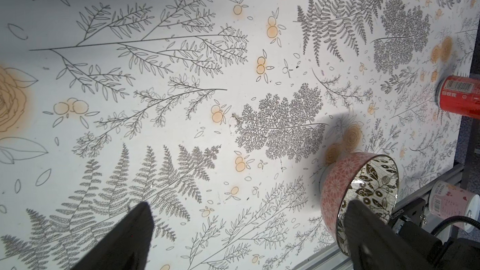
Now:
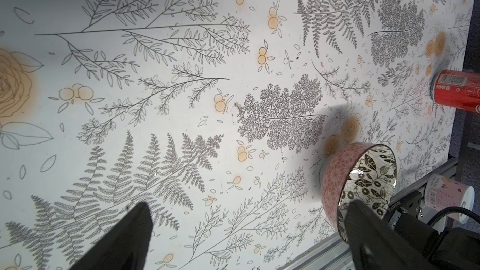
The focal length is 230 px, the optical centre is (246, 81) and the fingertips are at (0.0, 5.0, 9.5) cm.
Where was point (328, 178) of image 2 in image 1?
[327, 189]
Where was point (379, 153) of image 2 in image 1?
[381, 163]
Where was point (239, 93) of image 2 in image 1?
[237, 104]
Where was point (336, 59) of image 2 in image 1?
[337, 67]
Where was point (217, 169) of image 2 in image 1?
[215, 179]
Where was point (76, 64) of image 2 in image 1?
[71, 78]
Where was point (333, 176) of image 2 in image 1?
[333, 188]
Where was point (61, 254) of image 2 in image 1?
[56, 267]
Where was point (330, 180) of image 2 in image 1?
[329, 191]
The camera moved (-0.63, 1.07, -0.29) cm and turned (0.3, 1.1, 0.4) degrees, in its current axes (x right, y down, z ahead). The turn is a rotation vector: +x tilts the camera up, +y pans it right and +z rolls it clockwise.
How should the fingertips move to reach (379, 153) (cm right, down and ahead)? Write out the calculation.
Match in image 1: (381, 163)
Lens distortion: small, but non-square pixels can throw off triangulation
Depth by eye ≈ 29.8 cm
Right of the camera ≈ 17.3 cm
Down from the camera ≈ 8.8 cm
From the fingertips = (right, down, depth) - fingertips = (17.3, 8.8, 29.8) - (0.0, 5.0, 9.5) = (17.3, 3.8, 20.3) cm
Between the fingers? no
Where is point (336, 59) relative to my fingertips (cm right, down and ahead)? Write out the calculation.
Match in image 1: (337, 67)
Lens distortion: small
Without the rotation = (337, 67) rotated by (-0.3, -1.1, -0.4) degrees = (332, 68)
Disparity in y = 68 - 59 = 9 px, too small to triangulate
Depth by eye ≈ 29.3 cm
Right of the camera ≈ 11.6 cm
Down from the camera ≈ -2.6 cm
From the fingertips = (right, down, depth) - fingertips = (11.6, -2.6, 29.3) - (0.0, 5.0, 9.5) = (11.6, -7.6, 19.8) cm
Between the fingers? no
